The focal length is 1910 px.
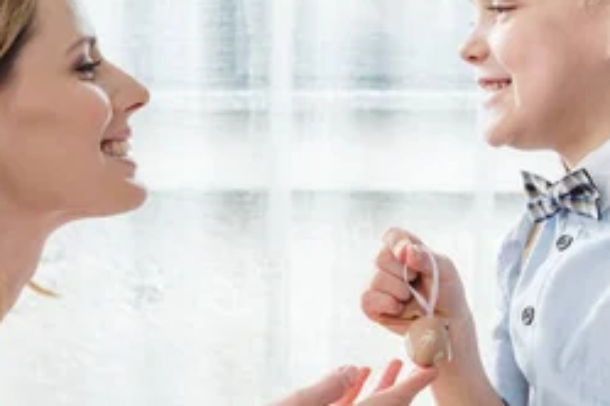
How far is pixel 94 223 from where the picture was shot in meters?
3.48

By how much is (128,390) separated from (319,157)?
0.55 metres

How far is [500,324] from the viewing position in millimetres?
1786

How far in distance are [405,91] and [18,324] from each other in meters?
0.82

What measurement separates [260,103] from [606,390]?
78.7 inches

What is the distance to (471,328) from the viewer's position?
1745 mm

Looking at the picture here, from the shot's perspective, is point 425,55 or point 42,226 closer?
point 42,226

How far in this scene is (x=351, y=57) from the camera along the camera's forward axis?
3.50m

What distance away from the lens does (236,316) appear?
11.5 feet

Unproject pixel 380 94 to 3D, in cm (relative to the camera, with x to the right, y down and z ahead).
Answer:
(14, -20, 350)

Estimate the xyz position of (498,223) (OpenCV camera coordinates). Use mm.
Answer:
(353, 38, 3511)

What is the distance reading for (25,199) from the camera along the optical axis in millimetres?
1587

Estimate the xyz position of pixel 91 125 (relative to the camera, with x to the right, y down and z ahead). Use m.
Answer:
(-0.18, -0.06, 1.59)

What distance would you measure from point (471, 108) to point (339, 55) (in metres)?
0.26

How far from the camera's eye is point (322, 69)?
3.48m

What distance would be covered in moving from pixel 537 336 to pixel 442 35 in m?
1.92

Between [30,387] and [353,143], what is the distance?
2.44 feet

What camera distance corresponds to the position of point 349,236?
352 centimetres

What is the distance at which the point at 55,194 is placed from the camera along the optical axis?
1.59 meters

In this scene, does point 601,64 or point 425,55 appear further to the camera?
point 425,55
